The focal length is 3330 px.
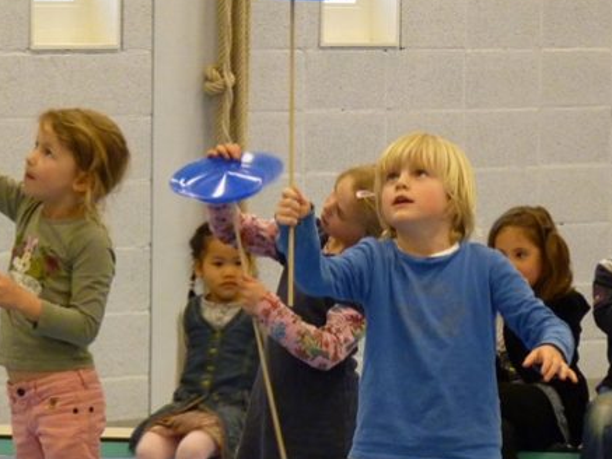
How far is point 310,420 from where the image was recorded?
7.54 m

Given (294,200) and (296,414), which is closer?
(294,200)

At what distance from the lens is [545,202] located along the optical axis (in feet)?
42.6

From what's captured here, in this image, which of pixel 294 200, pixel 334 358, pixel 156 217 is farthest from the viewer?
pixel 156 217

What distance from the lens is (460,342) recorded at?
6371 mm

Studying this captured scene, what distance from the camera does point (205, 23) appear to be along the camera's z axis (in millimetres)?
11558

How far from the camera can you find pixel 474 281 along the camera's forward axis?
6.43m

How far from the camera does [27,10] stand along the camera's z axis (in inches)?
425

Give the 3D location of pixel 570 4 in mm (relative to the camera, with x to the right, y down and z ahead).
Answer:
(1030, -875, 12956)

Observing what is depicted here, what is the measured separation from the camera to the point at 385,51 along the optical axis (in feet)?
40.2

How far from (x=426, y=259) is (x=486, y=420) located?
1.09 feet

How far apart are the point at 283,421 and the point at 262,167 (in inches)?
44.1

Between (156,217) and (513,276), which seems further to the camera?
(156,217)

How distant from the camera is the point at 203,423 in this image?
8.15 metres

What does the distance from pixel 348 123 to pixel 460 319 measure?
19.0ft

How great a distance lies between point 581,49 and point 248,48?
1.94m

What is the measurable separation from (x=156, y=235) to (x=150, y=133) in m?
0.36

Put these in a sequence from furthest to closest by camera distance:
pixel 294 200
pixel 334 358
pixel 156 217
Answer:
1. pixel 156 217
2. pixel 334 358
3. pixel 294 200

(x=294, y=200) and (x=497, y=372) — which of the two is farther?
(x=497, y=372)

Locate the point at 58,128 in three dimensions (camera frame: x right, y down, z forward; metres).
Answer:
(-0.55, -0.23, 7.42)

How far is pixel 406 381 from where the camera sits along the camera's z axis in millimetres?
6364

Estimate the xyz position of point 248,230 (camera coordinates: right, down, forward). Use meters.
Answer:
(-0.12, 0.00, 7.20)

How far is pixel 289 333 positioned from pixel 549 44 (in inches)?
246
